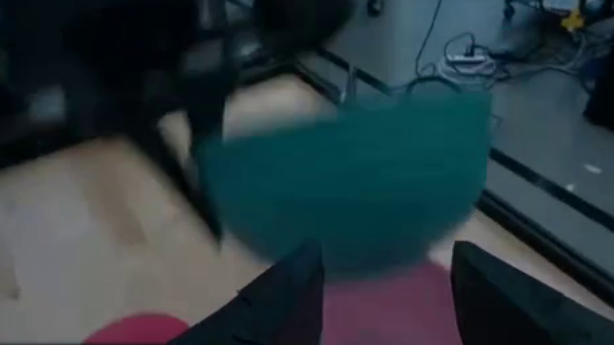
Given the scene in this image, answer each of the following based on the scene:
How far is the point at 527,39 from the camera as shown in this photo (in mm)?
2491

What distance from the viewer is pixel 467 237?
1.605 feet

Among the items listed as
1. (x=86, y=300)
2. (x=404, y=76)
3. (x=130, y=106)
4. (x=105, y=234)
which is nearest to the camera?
(x=130, y=106)

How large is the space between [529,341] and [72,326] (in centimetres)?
47.0

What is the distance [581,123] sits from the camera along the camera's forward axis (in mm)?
1832

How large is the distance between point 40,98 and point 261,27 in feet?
0.318

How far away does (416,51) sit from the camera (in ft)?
8.188

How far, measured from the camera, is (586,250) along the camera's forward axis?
1308mm

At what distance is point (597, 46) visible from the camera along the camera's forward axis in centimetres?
220.6

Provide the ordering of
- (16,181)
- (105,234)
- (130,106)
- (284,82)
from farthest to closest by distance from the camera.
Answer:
(284,82) → (16,181) → (105,234) → (130,106)

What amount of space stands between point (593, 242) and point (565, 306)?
155.4 centimetres

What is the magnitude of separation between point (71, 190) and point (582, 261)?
624mm

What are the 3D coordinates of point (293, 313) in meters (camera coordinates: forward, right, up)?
(0.074, -0.002, -0.024)

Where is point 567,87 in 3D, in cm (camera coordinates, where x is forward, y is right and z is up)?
(206.9, 129.1, 42.2)

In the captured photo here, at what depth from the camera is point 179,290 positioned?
18.07 inches

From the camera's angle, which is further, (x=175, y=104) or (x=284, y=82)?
(x=284, y=82)

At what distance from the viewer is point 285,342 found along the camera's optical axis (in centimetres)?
7.0

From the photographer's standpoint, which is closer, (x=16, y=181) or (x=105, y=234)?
(x=105, y=234)

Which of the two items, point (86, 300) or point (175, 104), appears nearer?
point (175, 104)

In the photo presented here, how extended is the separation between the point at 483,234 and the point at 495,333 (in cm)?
45.0

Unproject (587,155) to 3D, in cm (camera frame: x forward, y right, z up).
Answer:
(166.0, 112.5, 6.8)

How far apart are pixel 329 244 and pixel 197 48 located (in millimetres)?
101

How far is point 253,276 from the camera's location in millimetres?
467
